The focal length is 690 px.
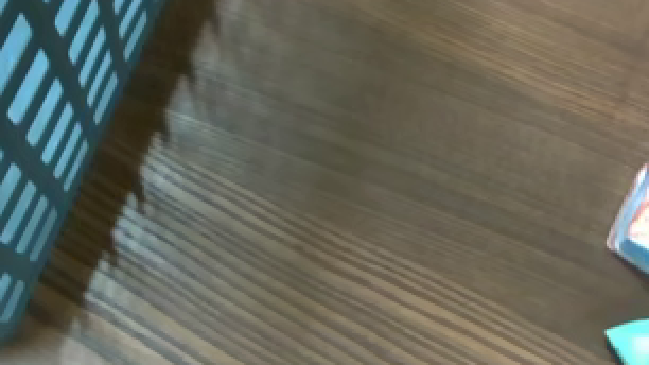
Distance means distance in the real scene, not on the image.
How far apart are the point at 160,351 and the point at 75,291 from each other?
0.06 meters

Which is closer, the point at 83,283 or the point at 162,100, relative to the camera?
the point at 83,283

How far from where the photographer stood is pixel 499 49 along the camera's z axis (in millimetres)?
413

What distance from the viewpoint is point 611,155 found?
396mm

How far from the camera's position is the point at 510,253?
37.5 cm

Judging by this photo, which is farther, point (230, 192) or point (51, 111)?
point (230, 192)

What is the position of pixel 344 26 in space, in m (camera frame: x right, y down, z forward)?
(0.011, -0.090, 0.413)

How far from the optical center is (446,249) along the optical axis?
1.225 feet

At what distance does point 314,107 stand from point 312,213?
0.06 metres

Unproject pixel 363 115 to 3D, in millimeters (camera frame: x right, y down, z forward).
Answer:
(21, -37, 396)

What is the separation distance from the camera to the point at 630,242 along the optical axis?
356mm

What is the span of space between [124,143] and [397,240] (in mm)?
161

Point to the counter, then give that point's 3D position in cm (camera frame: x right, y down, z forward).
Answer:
(412, 285), at (4.6, 5.5, 36.6)

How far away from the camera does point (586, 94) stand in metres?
0.41

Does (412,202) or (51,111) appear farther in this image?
(412,202)

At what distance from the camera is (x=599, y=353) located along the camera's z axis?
0.36 metres

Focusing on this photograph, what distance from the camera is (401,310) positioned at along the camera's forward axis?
36.2 cm

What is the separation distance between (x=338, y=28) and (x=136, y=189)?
150 mm
